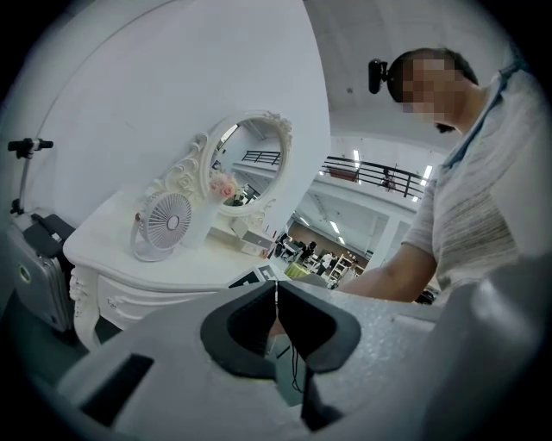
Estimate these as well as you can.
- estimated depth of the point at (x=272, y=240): 842 millimetres
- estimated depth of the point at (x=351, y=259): 4889 millimetres
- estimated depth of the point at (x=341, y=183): 3027 millimetres
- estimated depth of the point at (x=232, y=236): 689 millimetres
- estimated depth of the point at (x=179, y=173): 484 millimetres
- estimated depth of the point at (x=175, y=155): 458 millimetres
